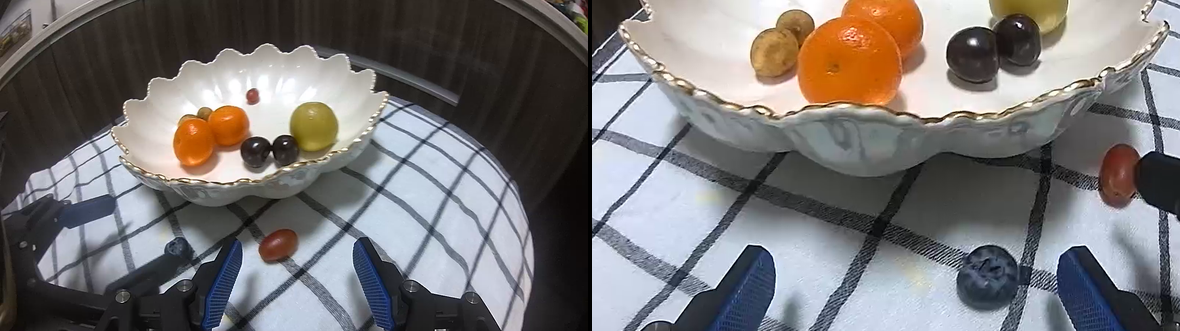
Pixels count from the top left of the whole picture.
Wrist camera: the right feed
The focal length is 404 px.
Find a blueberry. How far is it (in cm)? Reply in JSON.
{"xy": [986, 276], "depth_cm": 12.6}
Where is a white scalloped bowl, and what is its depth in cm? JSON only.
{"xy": [1025, 125], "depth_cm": 11.4}
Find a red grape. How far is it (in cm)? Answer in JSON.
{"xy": [1116, 175], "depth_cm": 15.4}
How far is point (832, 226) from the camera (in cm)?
15.6
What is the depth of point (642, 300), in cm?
12.7
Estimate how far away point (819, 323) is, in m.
0.127
